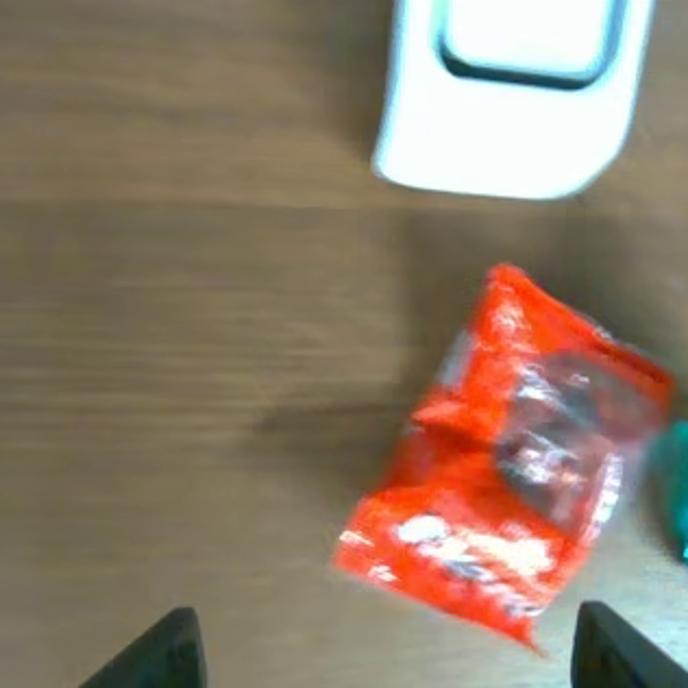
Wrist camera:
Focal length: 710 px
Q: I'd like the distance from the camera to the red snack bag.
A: 28.7 cm.
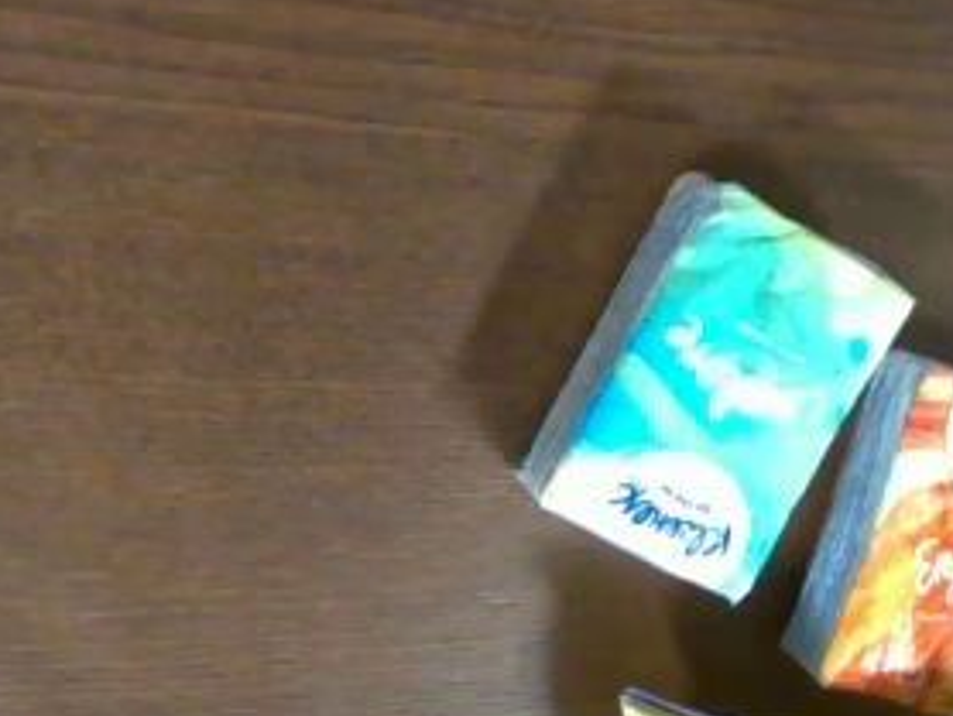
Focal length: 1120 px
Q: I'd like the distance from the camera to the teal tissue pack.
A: 22.2 cm.
